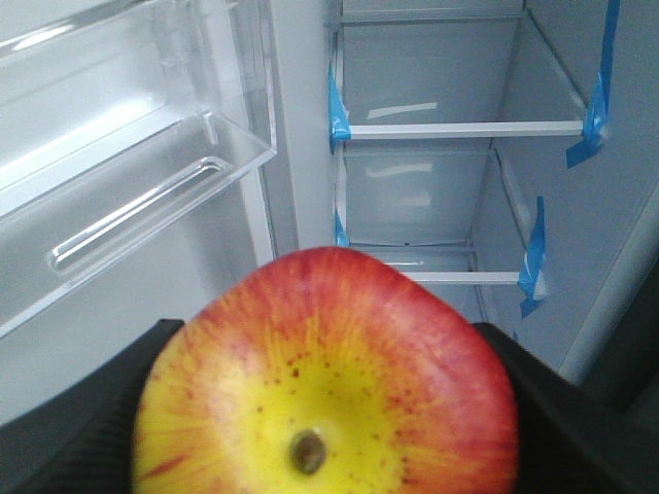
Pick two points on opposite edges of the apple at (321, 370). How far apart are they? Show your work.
Actual size: about 6.3 cm
Endpoints: (151, 370), (505, 370)
Size in the image = 505 - 151 = 354 px
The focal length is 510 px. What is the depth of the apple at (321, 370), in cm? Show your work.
Distance from the camera = focal length * actual size / size in the image = 510 * 6.3 / 354 = 9.1 cm
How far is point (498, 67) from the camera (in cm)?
91.0
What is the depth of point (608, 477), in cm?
6.2
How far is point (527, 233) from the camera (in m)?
0.791
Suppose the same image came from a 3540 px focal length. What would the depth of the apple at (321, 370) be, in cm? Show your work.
Distance from the camera = focal length * actual size / size in the image = 3540 * 6.3 / 354 = 63.0 cm
